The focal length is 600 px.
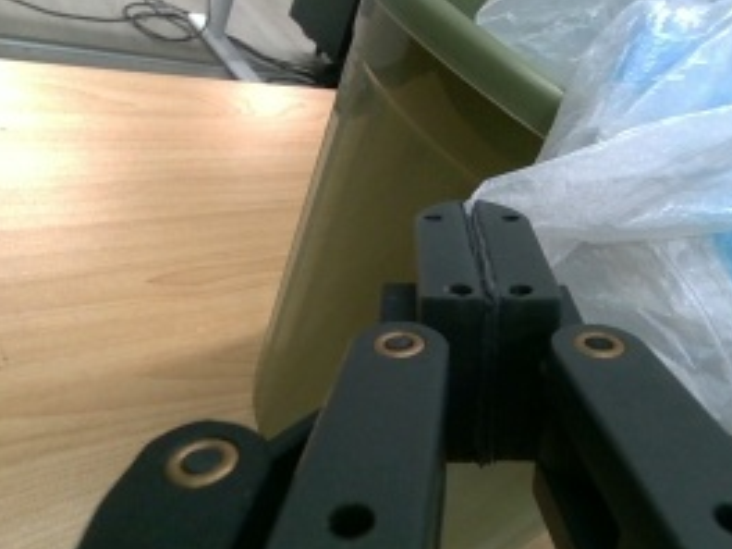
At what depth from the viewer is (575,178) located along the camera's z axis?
10.3 centimetres

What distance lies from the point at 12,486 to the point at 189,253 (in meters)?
0.15

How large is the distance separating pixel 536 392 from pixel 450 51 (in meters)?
0.08

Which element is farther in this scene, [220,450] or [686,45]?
[686,45]

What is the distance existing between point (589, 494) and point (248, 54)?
220.7 centimetres

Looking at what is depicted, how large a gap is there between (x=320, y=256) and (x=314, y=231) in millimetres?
10

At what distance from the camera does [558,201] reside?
0.10 metres

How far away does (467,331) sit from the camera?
8.2cm

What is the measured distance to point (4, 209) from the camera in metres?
0.31

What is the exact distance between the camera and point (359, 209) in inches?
7.13

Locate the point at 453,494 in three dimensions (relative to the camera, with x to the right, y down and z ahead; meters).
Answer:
(0.031, 0.077, 0.209)

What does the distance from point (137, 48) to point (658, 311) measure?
77.66 inches

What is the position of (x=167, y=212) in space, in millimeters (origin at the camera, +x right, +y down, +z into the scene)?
(-112, -36, 358)

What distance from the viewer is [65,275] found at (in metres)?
0.30

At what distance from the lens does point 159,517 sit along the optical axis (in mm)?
55

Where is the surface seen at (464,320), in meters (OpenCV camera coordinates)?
(0.014, 0.006, 0.082)

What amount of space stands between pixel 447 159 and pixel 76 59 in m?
1.76

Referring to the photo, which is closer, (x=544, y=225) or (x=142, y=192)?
(x=544, y=225)

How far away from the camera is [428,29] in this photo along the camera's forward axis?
13.4 centimetres

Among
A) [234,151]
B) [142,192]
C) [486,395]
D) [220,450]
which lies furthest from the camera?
[234,151]

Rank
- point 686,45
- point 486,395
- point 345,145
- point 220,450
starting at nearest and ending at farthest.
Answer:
1. point 220,450
2. point 486,395
3. point 686,45
4. point 345,145

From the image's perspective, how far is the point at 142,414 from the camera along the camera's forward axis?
25.7 cm

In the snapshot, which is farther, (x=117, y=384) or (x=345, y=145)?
(x=117, y=384)
